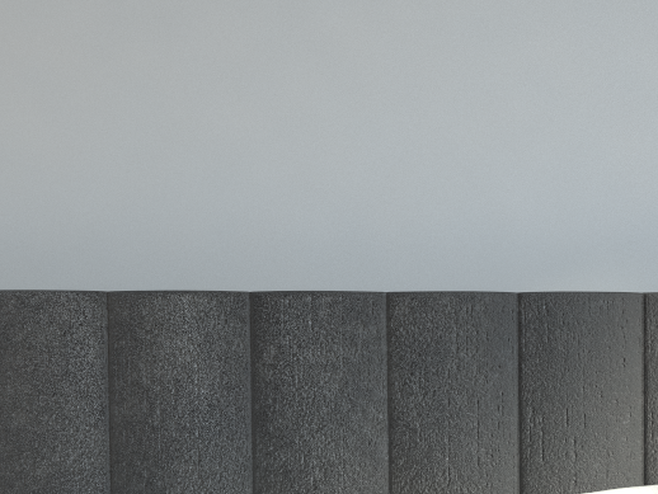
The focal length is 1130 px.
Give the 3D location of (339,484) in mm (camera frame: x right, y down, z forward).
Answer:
(13, 292, 1369)

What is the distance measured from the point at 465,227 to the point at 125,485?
58cm

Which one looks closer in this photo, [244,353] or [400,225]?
[244,353]

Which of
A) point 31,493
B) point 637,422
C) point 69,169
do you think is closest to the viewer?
point 31,493

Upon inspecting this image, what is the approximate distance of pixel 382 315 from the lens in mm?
1396

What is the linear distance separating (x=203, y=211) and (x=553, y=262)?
49 centimetres

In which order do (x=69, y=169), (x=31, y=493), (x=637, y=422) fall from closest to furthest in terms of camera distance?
(x=31, y=493) < (x=637, y=422) < (x=69, y=169)

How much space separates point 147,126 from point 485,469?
64 cm

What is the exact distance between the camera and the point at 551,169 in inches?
63.0

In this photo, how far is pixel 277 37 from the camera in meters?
1.57

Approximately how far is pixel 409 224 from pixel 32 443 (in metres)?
0.58

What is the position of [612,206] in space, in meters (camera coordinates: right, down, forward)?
(0.41, -0.06, 1.60)

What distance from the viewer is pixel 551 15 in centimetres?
162

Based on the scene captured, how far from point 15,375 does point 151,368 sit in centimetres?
15

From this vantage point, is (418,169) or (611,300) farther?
(418,169)

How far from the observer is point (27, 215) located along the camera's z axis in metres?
1.52

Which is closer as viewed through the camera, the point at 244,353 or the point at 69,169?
the point at 244,353

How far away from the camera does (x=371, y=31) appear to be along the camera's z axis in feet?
5.20

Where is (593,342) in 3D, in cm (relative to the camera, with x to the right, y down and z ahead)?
(34, 12, 142)

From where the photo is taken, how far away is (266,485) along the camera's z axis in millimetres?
1363

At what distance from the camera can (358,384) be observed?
54.5 inches

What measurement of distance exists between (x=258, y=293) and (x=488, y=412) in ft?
1.06

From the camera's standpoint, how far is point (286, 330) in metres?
1.38
